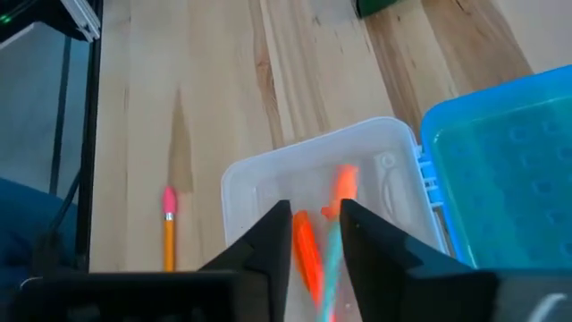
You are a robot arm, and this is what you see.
### Sweeping across the picture rightward, which of the lid @ (497, 132) or the orange pen @ (170, 198) gets touched last?
the lid

### Is the lid @ (497, 132)'s pixel column index in the image lower than the orange pen @ (170, 198)'s?
no

### Sorting the orange pen @ (170, 198) and the lid @ (497, 132) by pixel row counted from the top, smallest first, which ends up first in the list: the lid @ (497, 132) or the orange pen @ (170, 198)?
the lid

### A caption banner slides in from one edge of the photo. From which edge, top or bottom, must it come to cover the lid @ (497, 132) before the orange pen @ (170, 198)?
top

